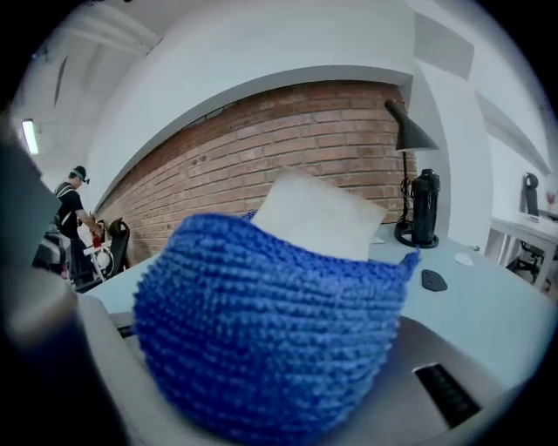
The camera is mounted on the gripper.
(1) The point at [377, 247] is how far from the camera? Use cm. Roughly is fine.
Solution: 33 cm from the camera.
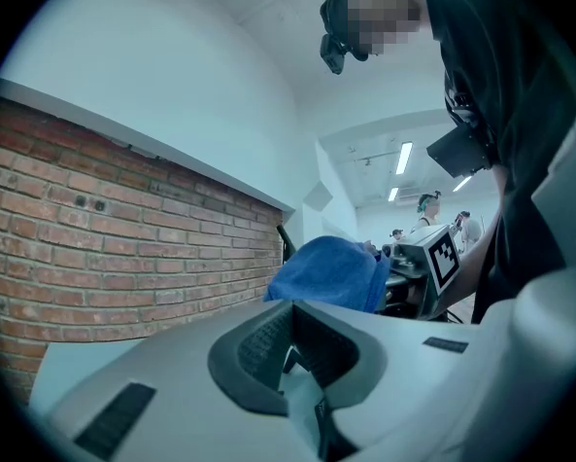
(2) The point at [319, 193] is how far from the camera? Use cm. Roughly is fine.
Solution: 117 cm from the camera.
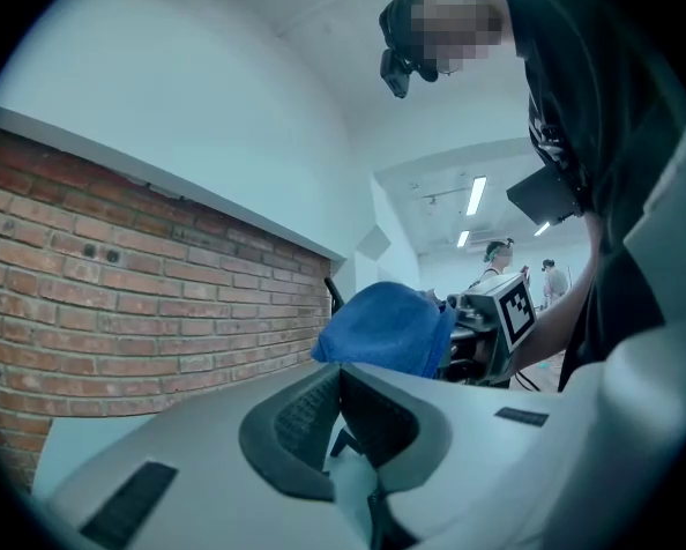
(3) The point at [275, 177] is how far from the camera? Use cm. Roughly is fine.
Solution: 63 cm from the camera.
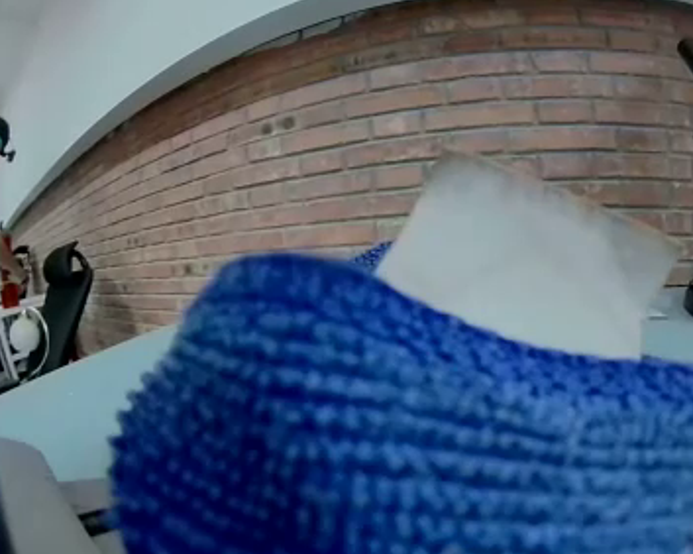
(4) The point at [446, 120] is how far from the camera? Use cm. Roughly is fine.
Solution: 55 cm from the camera.
